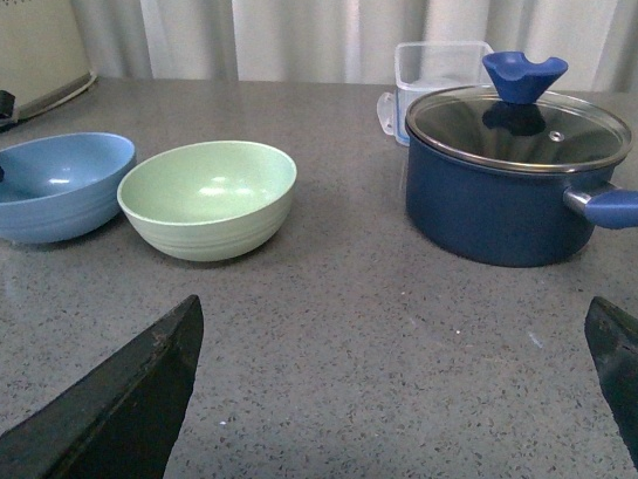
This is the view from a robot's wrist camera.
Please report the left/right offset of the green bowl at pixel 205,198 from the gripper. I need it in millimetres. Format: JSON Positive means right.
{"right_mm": -137}
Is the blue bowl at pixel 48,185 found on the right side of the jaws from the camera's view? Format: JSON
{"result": false}
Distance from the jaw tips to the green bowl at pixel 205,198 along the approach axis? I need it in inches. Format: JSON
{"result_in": 11.5}
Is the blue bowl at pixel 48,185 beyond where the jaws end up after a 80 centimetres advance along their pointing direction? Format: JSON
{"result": false}
